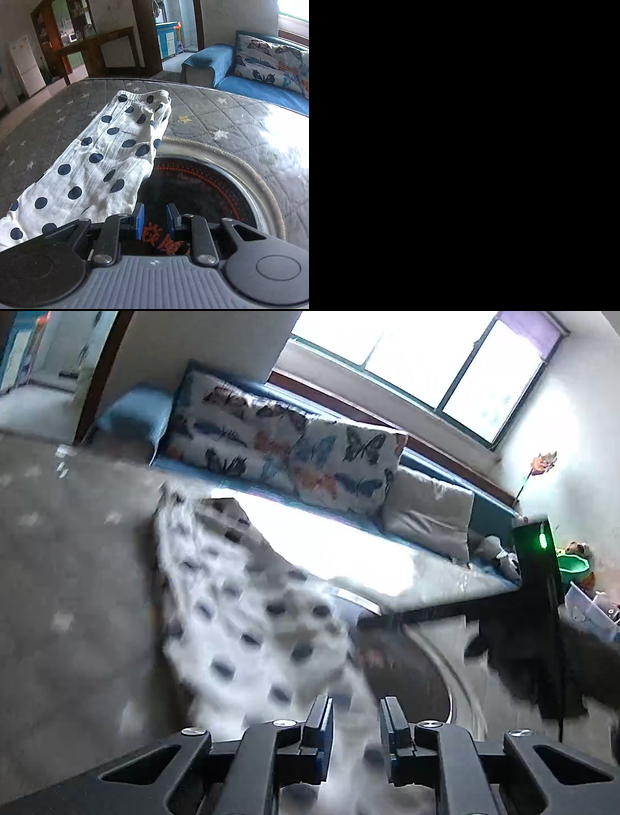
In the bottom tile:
In this picture, how far from the camera is the trousers seen at column 254, row 615 (centimeters)?
Roughly 37.5 cm.
Of the spot at column 511, row 434 and the spot at column 594, row 660, which lies nearer to the camera?
The spot at column 594, row 660.
Which of these two is further from the camera: the spot at column 155, row 604, the spot at column 469, row 386?
The spot at column 469, row 386.
Looking at this photo, is the spot at column 90, row 687 farther from the camera than the spot at column 462, row 398?
No.
How far away from the viewer does the spot at column 135, row 390 sit (centimeters)?
Roughly 147.5 cm.
